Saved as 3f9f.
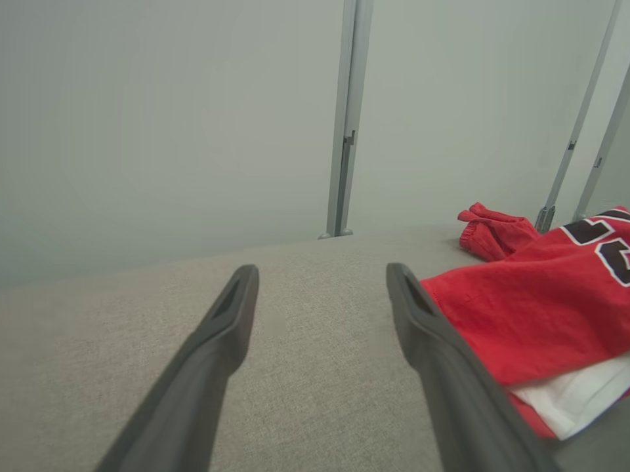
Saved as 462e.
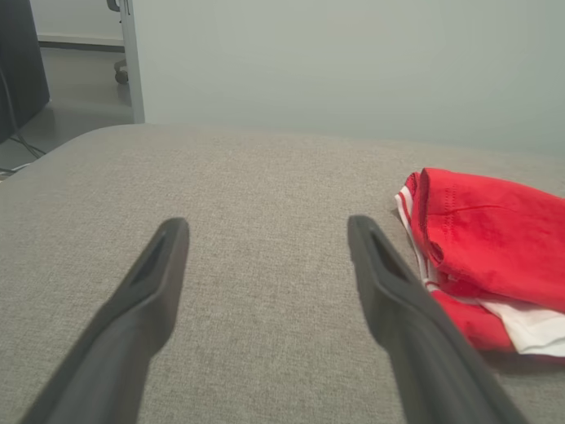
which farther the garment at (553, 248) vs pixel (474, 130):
pixel (474, 130)
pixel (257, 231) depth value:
33.3 cm
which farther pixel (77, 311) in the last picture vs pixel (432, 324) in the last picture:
pixel (77, 311) in the last picture
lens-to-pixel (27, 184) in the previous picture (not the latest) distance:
54.5 cm
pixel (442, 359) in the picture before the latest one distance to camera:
7.0 cm
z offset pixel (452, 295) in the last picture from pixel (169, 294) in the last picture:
17.9 cm
